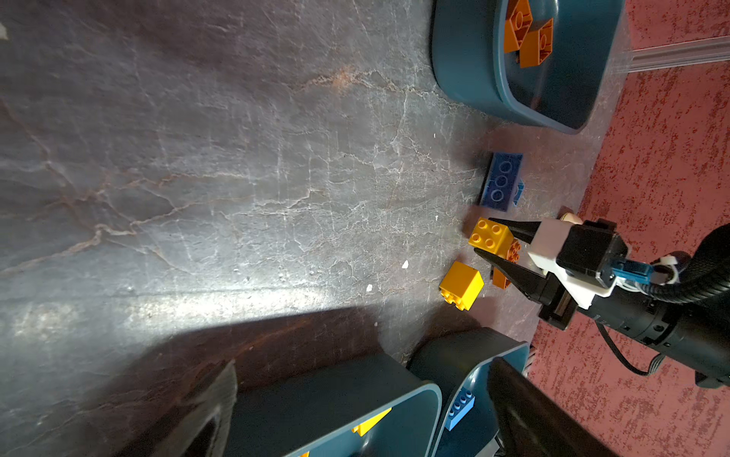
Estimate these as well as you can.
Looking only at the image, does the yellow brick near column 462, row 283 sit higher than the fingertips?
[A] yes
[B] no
[A]
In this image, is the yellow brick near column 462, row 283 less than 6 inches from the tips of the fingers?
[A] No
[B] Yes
[A]
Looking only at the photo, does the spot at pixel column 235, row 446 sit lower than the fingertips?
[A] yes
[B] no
[A]
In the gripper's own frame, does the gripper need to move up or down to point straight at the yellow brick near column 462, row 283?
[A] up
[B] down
[B]
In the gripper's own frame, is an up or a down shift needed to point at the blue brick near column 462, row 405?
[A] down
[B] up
[A]
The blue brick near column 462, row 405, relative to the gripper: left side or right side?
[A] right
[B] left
[A]
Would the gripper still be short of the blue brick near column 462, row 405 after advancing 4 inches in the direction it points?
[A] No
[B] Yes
[B]
